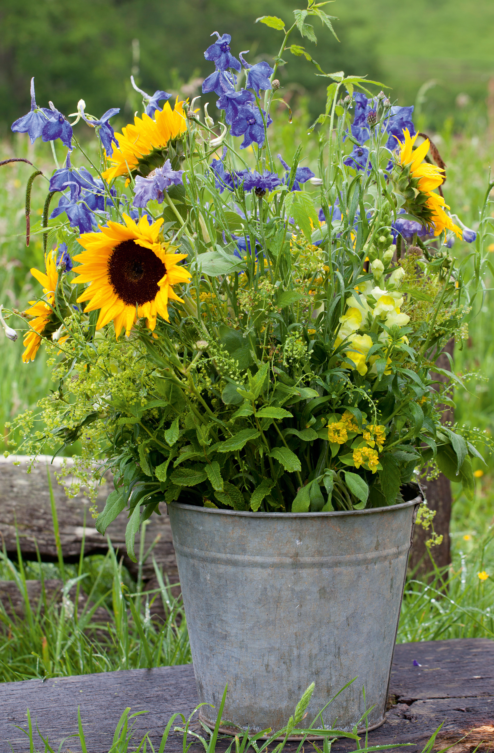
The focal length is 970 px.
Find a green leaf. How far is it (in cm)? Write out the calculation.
Pixel: (132, 532)
Edge pixels: (132, 561), (136, 504)
Span in pixels = √((136 - 132)² + (561 - 504)²) = 57 px
Real span ≈ 6.9 cm
Depth = focal length · real span / span in pixels = 970 · 6.9 / 57 = 117.4 cm
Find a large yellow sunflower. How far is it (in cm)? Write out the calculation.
Pixel: (128, 273)
Edge pixels: (114, 222), (151, 329)
Span in pixels = √((151 - 114)² + (329 - 222)²) = 113 px
Real span ≈ 12.4 cm
Depth = focal length · real span / span in pixels = 970 · 12.4 / 113 = 106.4 cm
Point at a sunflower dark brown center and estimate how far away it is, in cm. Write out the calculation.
Pixel: (135, 273)
Edge pixels: (125, 240), (143, 303)
Span in pixels = √((143 - 125)² + (303 - 240)²) = 66 px
Real span ≈ 7.1 cm
Depth = focal length · real span / span in pixels = 970 · 7.1 / 66 = 104.3 cm
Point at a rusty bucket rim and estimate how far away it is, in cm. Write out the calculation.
Pixel: (298, 516)
Edge pixels: (167, 504), (422, 500)
Span in pixels = √((422 - 167)² + (504 - 500)²) = 255 px
Real span ≈ 30.4 cm
Depth = focal length · real span / span in pixels = 970 · 30.4 / 255 = 115.6 cm
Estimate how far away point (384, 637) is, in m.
1.232
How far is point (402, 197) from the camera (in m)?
1.178
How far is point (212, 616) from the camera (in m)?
1.220
